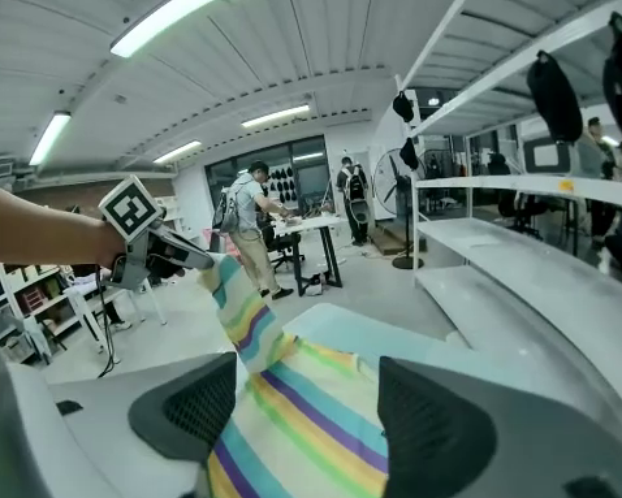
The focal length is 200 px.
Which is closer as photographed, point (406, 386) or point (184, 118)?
point (406, 386)

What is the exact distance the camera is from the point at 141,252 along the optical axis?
0.22 m

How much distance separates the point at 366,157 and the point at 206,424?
489.4 cm

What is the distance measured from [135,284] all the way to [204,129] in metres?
4.29

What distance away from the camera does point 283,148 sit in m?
4.70

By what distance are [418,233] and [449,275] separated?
48.7cm

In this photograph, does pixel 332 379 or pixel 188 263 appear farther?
pixel 332 379

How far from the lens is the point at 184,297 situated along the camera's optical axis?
2.56 metres

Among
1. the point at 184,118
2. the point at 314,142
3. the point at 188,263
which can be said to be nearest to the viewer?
the point at 188,263

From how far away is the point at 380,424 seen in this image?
238mm

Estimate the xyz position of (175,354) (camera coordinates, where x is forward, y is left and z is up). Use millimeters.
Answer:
(1363, 1193, -908)

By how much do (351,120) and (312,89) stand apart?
1.92 m

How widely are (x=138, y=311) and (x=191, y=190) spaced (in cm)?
395.7

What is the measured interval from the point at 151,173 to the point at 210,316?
4295 millimetres

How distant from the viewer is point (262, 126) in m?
4.11

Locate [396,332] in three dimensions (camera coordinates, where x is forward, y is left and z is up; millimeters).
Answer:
(458, -222, -212)

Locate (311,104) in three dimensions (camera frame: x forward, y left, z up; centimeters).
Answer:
(338.9, -2.5, 281.6)

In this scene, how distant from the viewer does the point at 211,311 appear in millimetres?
2044

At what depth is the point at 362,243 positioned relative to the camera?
3599mm

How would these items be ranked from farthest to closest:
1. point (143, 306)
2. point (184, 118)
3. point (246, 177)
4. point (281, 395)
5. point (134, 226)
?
point (184, 118)
point (143, 306)
point (246, 177)
point (281, 395)
point (134, 226)

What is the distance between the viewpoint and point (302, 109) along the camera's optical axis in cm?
291.8

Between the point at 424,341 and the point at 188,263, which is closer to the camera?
the point at 188,263

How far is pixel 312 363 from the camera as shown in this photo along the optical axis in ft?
1.27
